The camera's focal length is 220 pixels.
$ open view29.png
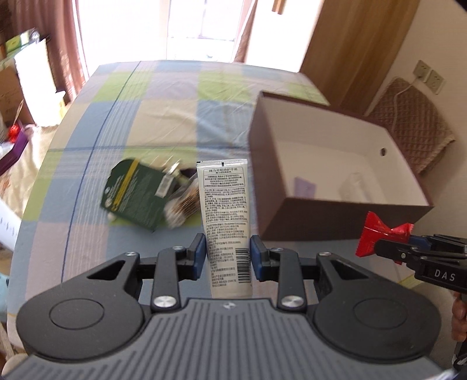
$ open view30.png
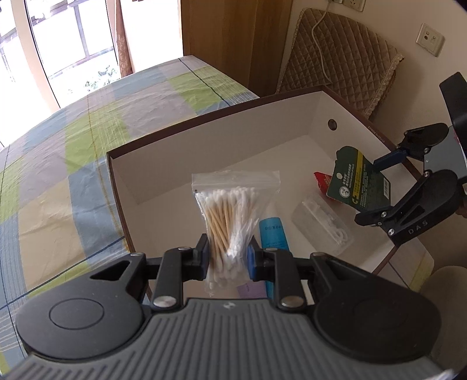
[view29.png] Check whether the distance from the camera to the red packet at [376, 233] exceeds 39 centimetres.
nope
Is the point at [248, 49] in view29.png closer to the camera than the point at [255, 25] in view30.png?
nope
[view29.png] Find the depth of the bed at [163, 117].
46.1 centimetres
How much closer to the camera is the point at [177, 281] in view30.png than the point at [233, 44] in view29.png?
151.4 centimetres
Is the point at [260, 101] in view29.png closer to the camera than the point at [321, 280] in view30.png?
nope
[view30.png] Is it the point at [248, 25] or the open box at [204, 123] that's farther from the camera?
the point at [248, 25]
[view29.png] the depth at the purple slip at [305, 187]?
38.5 centimetres
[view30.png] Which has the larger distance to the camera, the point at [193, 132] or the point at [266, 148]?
the point at [266, 148]
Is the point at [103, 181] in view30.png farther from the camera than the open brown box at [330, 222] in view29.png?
yep
